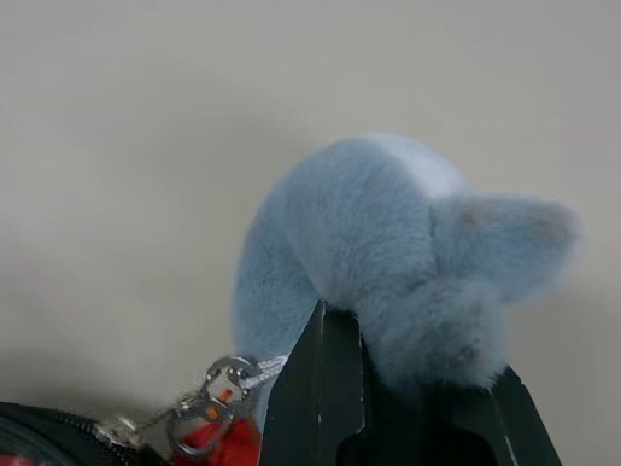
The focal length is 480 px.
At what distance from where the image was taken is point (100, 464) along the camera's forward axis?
11.8cm

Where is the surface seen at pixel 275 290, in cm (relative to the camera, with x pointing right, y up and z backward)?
(-0.7, -1.2, -10.0)

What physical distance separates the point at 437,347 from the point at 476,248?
1.7 cm

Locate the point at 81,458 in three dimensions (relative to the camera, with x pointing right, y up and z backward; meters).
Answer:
(-0.057, -0.056, -0.118)

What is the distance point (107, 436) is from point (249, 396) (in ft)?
0.136

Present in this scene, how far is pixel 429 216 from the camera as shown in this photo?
75mm

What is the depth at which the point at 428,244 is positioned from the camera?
72mm

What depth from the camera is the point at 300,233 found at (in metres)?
0.088

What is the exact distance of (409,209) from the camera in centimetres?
7.5

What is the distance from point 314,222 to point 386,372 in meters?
0.031

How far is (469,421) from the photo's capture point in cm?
5.8

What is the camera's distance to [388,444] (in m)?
0.065

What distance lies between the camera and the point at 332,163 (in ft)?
0.290

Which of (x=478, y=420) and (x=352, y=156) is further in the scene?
(x=352, y=156)

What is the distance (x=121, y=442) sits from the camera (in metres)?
0.124

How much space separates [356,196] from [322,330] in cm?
2.4

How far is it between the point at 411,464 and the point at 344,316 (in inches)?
0.90

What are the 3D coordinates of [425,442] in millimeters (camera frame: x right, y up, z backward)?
(16, -29, -63)

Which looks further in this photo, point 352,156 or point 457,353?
point 352,156
